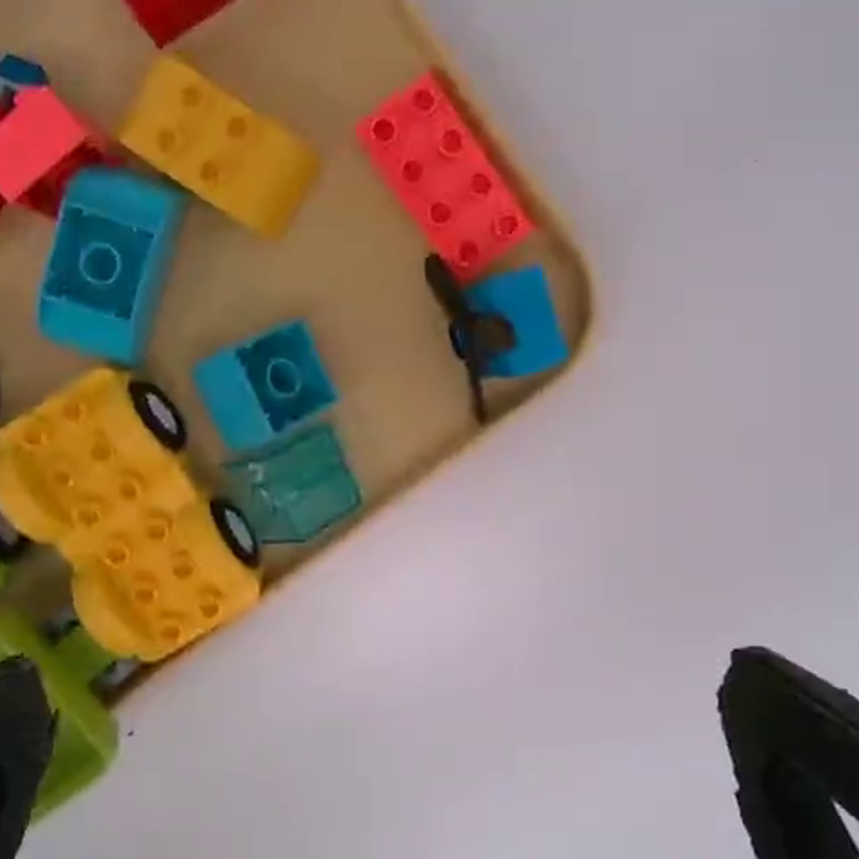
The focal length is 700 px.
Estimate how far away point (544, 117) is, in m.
0.245
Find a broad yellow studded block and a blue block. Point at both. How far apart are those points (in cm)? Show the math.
Broad yellow studded block: pixel (233, 156), depth ≈ 22.4 cm
Blue block: pixel (113, 249), depth ≈ 22.6 cm
Difference in the image plane ≈ 4.9 cm
Depth difference = 22.6 - 22.4 = 0.2 cm
Distance = √(difference in the image plane² + depth difference²) = √(4.9² + 0.2²) = 4.9 cm
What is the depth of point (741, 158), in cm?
24.8
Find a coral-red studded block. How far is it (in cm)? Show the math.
Position in the image: (419, 142)
Edge pixels: (390, 98), (498, 256)
Size in the image = √((498 - 390)² + (256 - 98)²) = 191 px
Actual size ≈ 6.3 cm
Depth = focal length × actual size / size in the image = 700 × 6.3 / 191 = 23.1 cm
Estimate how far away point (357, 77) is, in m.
0.240
